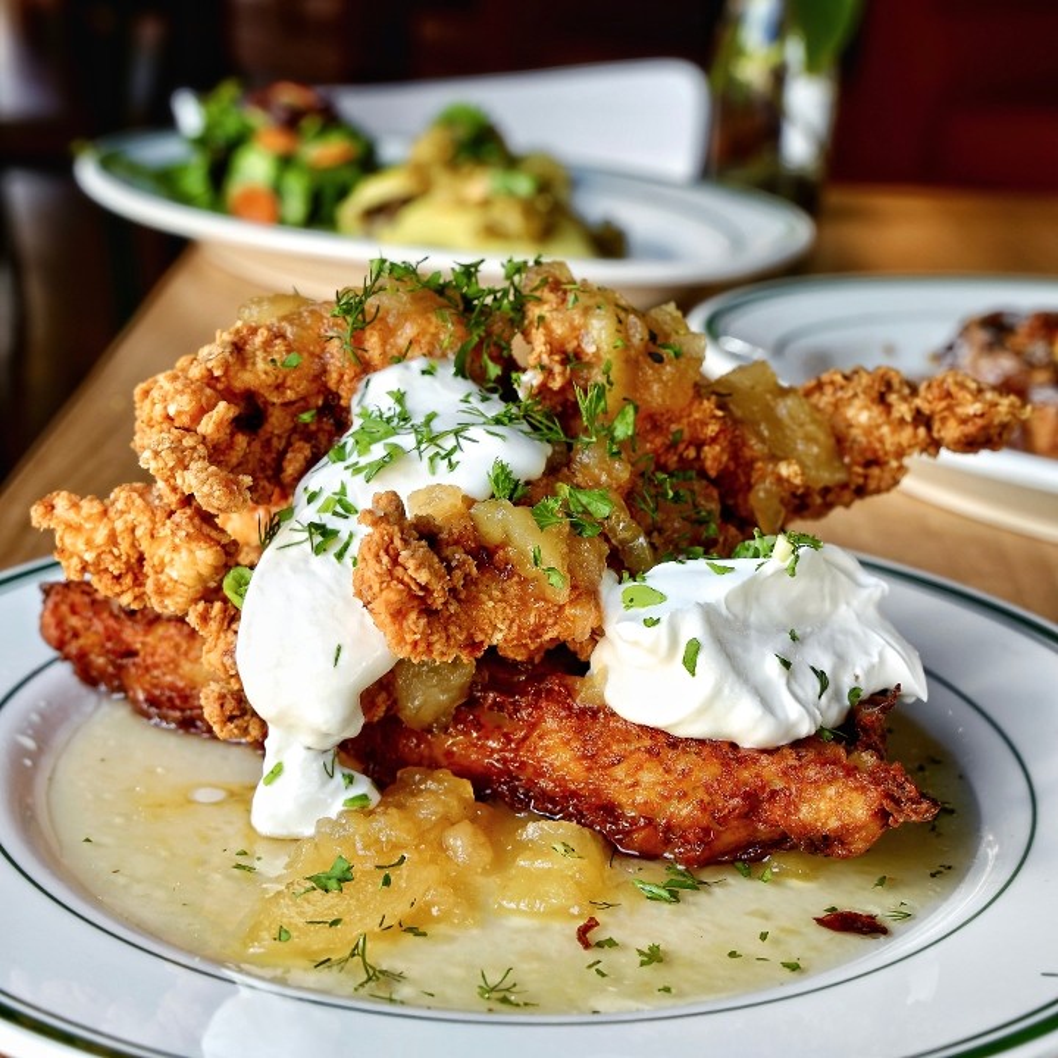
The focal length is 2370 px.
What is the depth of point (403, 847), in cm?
40.8
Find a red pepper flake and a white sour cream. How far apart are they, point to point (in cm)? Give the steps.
Red pepper flake: pixel (853, 923), depth ≈ 39.8 cm
White sour cream: pixel (315, 579), depth ≈ 40.9 cm
Offset in the image plane ≈ 10.8 cm
Depth offset = 40.9 - 39.8 = 1.1 cm
Distance = √(offset in the image plane² + depth offset²) = √(10.8² + 1.1²) = 10.9 cm
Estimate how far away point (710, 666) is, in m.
0.40
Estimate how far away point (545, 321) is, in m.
0.43
